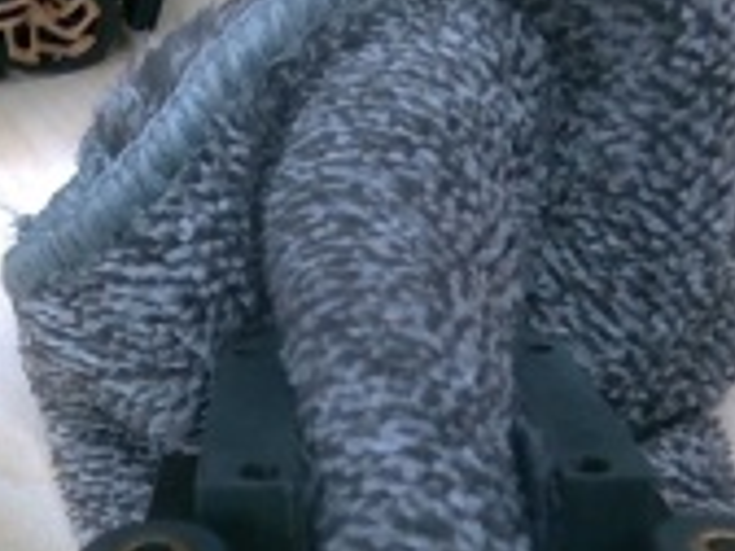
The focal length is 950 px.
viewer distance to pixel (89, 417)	9.3 cm.
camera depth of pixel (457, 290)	7.9 cm.
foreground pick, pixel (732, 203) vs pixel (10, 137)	Pixel (732, 203).
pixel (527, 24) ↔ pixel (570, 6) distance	0.4 cm.
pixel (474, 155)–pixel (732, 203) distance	2.8 cm.
